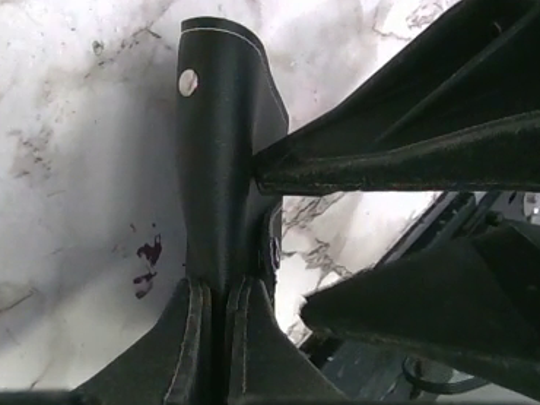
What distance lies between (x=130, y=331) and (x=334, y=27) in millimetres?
151

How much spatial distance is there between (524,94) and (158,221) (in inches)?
4.62

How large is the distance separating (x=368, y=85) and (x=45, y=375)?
0.417ft

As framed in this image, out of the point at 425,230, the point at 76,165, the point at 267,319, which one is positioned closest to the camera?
the point at 267,319

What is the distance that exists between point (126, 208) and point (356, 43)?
139mm

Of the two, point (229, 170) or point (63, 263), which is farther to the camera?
point (63, 263)

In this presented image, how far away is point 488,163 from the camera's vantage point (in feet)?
0.391

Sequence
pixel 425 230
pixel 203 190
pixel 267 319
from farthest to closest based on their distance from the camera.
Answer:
pixel 425 230, pixel 203 190, pixel 267 319

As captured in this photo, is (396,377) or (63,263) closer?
(63,263)

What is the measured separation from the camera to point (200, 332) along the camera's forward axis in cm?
10.4

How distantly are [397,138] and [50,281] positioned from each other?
0.348 ft

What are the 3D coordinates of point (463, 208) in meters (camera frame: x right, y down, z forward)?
(0.131, 0.004, 0.391)

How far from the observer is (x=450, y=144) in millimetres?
122

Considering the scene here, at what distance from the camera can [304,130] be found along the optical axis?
15.4 centimetres

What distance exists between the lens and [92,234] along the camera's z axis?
17.4 centimetres

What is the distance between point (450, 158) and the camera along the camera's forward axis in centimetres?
12.3

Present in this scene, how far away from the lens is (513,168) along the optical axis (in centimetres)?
11.7

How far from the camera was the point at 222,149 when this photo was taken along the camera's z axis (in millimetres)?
137

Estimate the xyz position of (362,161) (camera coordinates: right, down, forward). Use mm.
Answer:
(22, -9, 135)

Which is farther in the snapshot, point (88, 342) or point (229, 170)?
point (88, 342)

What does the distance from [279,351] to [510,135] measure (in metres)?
0.062

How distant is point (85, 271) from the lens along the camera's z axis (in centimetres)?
17.4

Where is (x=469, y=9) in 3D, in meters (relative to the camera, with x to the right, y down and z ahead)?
(0.052, -0.050, 0.152)
